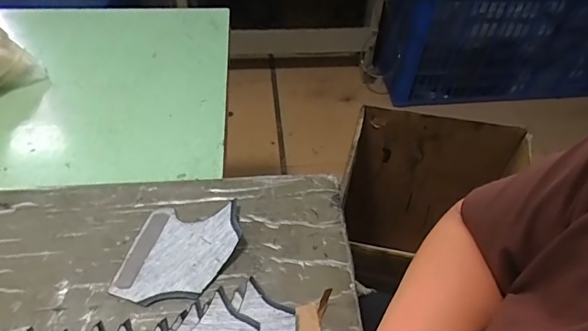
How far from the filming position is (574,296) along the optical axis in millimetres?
239

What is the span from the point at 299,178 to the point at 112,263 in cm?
22.0

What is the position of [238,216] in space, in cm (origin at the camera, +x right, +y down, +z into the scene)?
(-6.1, 5.6, 47.7)

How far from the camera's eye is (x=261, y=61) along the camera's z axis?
2.030 metres

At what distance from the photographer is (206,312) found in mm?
392

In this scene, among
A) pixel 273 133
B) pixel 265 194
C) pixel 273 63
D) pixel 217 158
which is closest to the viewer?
pixel 265 194

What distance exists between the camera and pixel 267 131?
163.8cm

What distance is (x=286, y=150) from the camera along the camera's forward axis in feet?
5.271

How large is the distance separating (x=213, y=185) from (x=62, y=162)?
0.772 ft

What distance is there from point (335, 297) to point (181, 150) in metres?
0.307

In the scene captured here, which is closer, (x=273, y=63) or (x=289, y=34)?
(x=289, y=34)

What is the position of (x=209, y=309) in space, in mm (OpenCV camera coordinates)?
(-76, 130, 394)

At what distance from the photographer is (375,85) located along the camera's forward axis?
180.7 centimetres

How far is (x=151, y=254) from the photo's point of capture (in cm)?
44.7

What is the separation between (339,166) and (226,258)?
1.142 m

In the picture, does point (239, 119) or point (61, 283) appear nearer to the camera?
point (61, 283)

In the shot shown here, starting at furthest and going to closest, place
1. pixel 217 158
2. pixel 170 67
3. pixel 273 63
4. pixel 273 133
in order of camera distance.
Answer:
1. pixel 273 63
2. pixel 273 133
3. pixel 170 67
4. pixel 217 158

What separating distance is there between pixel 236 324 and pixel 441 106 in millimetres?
1638

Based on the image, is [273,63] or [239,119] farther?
[273,63]

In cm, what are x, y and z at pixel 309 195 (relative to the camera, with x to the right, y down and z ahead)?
(1.8, 3.4, 49.7)

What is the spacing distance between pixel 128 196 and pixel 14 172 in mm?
201

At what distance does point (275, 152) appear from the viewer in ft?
5.248

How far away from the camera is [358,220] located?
41.22 inches
